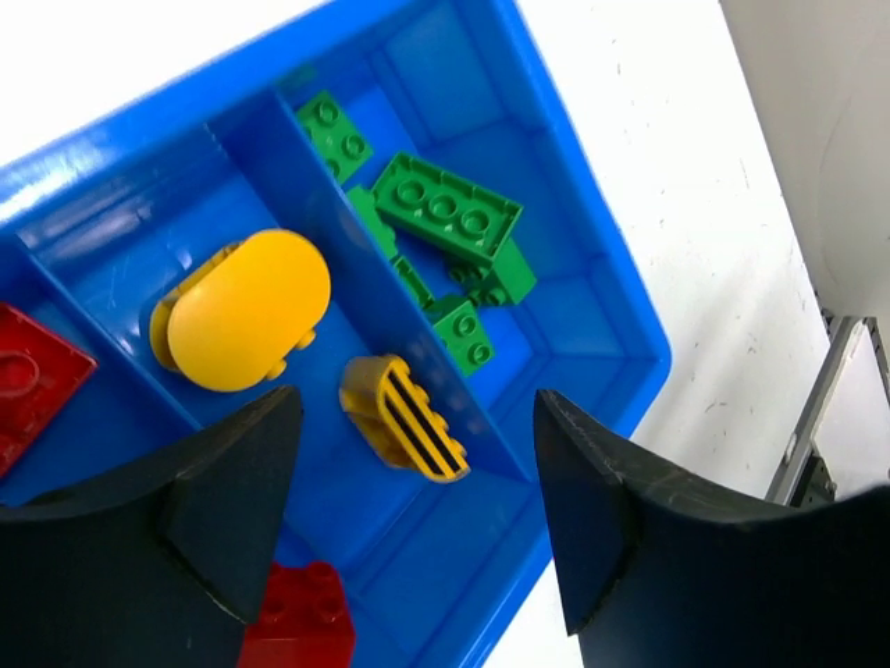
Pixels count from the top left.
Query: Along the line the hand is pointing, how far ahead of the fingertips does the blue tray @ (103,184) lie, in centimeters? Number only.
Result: 2.4
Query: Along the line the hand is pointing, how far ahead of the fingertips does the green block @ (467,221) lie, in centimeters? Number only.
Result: 11.3
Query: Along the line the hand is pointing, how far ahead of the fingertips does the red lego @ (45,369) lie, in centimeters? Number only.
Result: 1.3
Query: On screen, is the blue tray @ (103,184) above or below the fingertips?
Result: above
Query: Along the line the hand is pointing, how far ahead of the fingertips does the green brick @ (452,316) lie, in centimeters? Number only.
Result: 7.7
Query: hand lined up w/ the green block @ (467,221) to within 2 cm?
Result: no
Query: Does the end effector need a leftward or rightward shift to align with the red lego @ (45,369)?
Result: left
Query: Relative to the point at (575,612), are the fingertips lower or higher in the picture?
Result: higher
